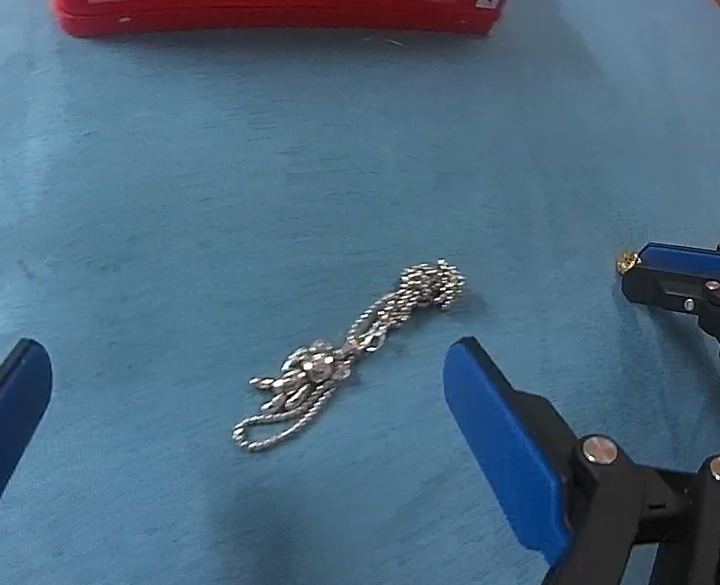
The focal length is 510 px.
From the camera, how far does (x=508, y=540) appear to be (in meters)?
0.165

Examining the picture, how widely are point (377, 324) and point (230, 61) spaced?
0.430 feet

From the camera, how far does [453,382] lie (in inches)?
4.73

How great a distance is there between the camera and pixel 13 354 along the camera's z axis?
9.0 cm

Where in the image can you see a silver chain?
[350, 349]

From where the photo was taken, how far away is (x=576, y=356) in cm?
20.3

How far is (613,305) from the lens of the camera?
22.2cm

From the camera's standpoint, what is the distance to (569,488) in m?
0.076

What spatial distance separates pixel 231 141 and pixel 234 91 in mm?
28

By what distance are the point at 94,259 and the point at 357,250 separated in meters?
0.093

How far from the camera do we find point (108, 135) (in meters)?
0.170

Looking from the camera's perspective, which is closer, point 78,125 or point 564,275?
point 78,125

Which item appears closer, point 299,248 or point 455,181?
point 299,248

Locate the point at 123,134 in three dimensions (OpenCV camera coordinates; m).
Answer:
(-0.089, -0.059, 0.172)

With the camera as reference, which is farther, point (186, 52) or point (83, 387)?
point (186, 52)

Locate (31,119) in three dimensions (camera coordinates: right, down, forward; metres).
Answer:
(-0.127, -0.066, 0.161)

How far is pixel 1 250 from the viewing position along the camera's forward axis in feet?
0.462

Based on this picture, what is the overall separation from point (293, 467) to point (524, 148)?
0.603 feet
